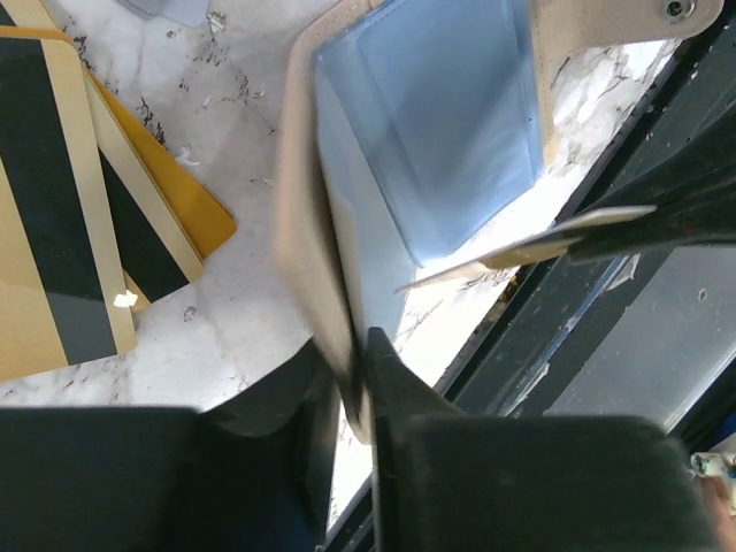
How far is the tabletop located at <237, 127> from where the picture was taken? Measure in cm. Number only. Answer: 12.7
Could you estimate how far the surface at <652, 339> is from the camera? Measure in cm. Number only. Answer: 40.9
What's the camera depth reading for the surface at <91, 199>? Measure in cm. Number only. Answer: 11.2
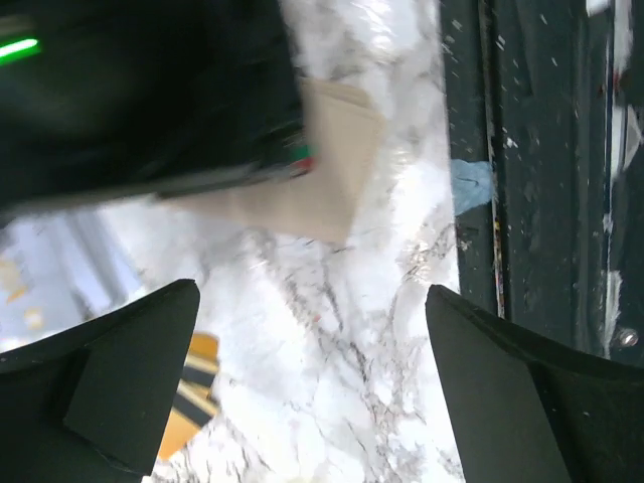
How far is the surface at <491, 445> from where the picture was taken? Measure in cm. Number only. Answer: 9.0
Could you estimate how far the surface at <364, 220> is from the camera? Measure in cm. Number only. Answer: 22.6
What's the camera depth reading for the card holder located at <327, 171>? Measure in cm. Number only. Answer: 21.6
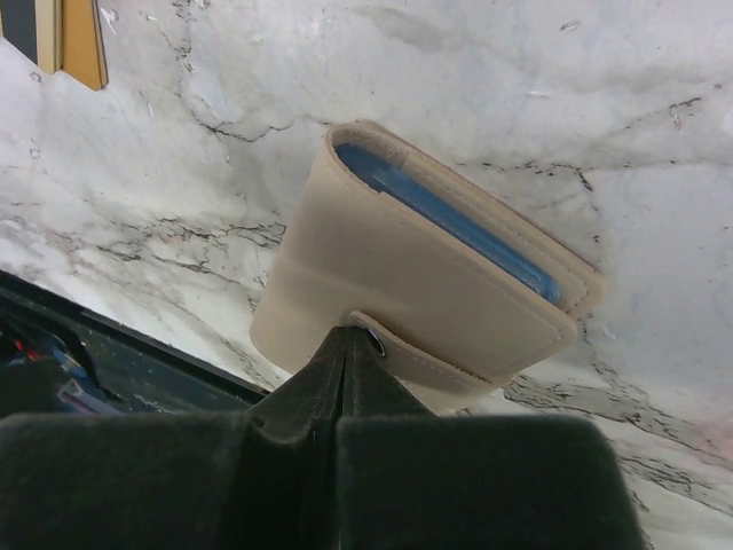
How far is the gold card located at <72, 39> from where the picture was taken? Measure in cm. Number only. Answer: 13.1
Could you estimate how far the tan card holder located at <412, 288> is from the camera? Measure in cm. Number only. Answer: 12.3
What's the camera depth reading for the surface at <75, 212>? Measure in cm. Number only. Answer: 20.3
